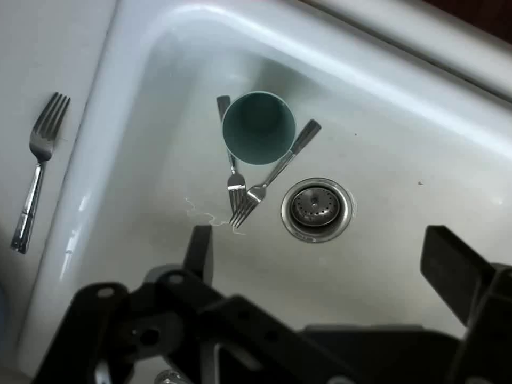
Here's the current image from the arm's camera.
The span of the drain @ (315,207) from edge to edge is 117 mm.
As the crow flies, the white sink @ (397,154) to the teal cup @ (258,127) is 217 mm.
